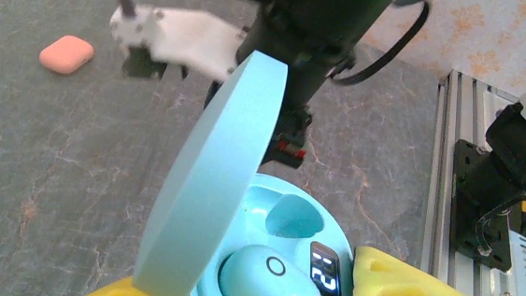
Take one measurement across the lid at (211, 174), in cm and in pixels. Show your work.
Actual size: about 5.5 cm
Edges: (152, 295), (269, 57)
Apparent size = sqrt((269 - 152)^2 + (295 - 57)^2) = 265 px
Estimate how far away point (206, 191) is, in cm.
6.3
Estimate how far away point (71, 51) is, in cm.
45.1
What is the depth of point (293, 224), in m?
0.11
